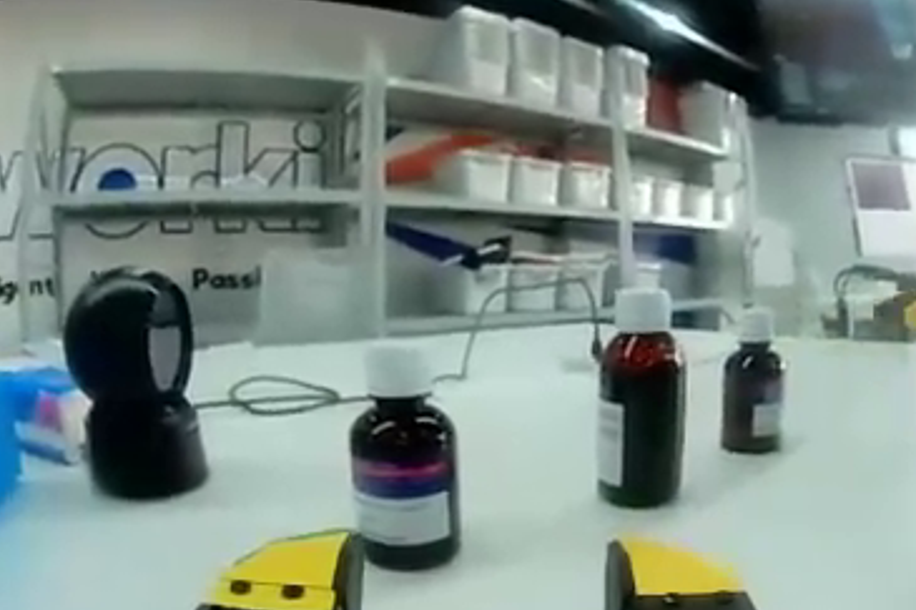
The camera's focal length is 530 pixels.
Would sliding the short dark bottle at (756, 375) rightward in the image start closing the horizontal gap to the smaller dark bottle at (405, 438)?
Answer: no
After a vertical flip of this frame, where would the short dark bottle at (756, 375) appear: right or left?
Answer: right
